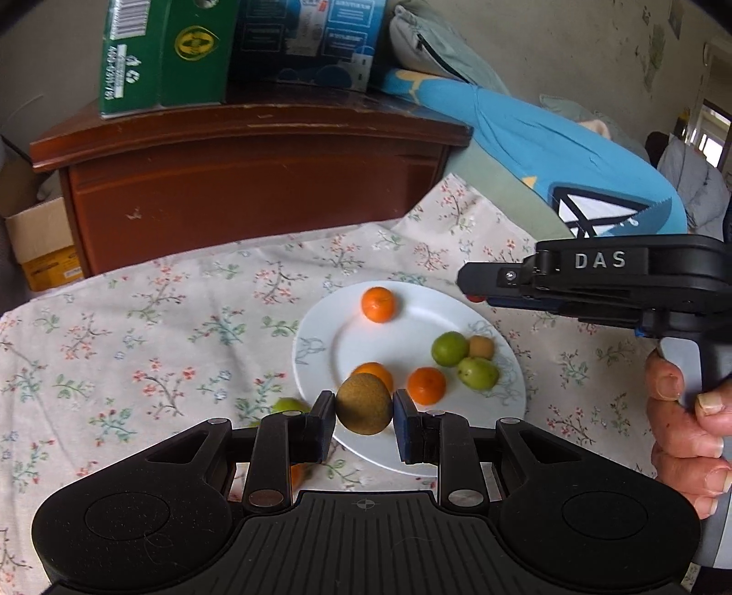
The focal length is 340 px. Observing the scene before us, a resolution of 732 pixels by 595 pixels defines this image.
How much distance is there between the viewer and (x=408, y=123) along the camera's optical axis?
33.3 cm

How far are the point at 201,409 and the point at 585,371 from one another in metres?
0.371

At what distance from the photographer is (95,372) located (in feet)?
0.700

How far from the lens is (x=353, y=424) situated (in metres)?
0.142

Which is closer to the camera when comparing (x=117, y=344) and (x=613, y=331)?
(x=117, y=344)

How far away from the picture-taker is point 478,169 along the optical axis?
398mm

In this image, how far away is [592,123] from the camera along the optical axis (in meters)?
0.429

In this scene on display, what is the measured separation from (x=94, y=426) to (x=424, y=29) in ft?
1.941

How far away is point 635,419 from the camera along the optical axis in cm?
27.7

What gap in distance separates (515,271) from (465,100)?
35.7cm

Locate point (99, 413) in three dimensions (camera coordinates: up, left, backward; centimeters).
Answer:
(-7.4, 20.1, -19.2)

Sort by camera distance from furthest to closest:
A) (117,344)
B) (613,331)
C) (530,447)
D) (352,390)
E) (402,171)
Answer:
(402,171), (613,331), (117,344), (352,390), (530,447)

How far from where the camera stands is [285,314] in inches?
12.10

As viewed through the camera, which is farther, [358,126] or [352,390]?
[358,126]

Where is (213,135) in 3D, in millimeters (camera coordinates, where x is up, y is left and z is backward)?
(156, 132, -243)

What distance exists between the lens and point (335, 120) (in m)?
0.293

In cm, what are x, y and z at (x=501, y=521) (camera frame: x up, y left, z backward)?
(-3.7, -2.4, -5.0)

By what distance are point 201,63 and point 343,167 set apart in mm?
196

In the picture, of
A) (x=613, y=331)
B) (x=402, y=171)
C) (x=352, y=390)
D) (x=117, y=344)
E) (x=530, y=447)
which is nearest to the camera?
(x=530, y=447)

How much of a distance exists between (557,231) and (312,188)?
274 mm

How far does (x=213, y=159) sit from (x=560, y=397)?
0.407 meters

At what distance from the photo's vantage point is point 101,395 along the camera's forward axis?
0.202 meters

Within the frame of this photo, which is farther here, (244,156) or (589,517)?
(244,156)
